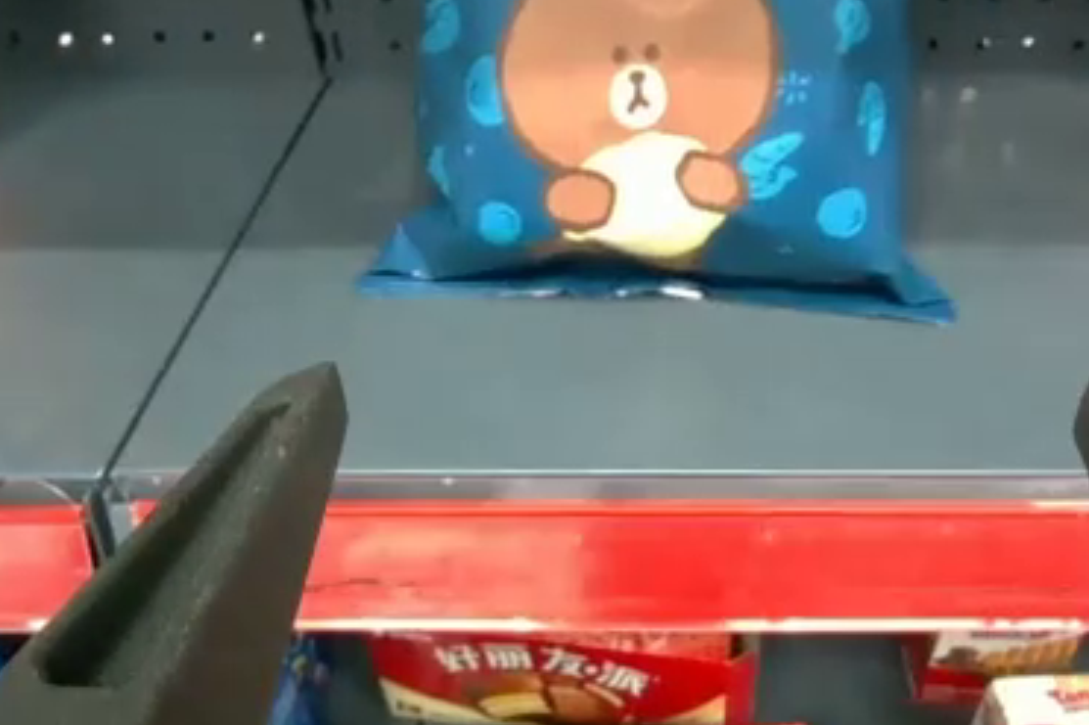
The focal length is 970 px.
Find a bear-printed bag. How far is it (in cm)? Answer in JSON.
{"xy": [664, 42], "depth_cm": 26.4}
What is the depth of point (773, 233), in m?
0.286
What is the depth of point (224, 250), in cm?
35.7
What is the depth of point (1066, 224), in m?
0.359
